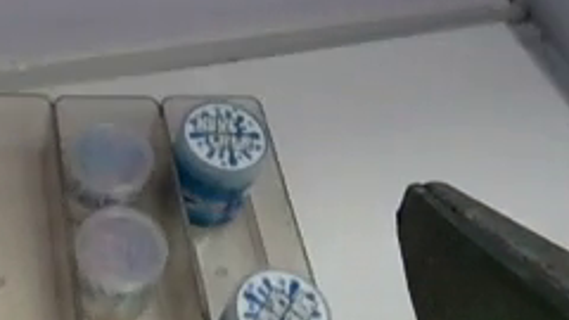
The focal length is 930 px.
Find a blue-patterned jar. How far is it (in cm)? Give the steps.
Position in the image: (224, 138)
Endpoints: (221, 103), (221, 224)
Apparent span = 224 - 103 = 121 px
Physical span ≈ 8.8 cm
Depth = focal length * physical span / apparent span = 930 * 8.8 / 121 = 67.6 cm
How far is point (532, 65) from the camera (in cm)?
88.0
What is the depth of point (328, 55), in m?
0.828
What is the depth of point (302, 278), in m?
0.593
